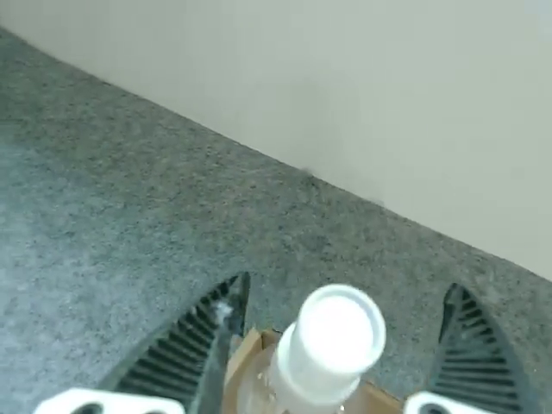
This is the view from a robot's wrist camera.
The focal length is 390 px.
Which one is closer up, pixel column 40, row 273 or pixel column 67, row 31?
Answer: Pixel column 40, row 273
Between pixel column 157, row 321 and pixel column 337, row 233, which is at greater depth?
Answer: Pixel column 337, row 233
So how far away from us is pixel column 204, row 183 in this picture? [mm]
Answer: 314 millimetres
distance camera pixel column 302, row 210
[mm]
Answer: 303 millimetres
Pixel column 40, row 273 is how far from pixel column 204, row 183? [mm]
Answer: 128 millimetres
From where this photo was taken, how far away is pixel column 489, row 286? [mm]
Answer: 267 millimetres
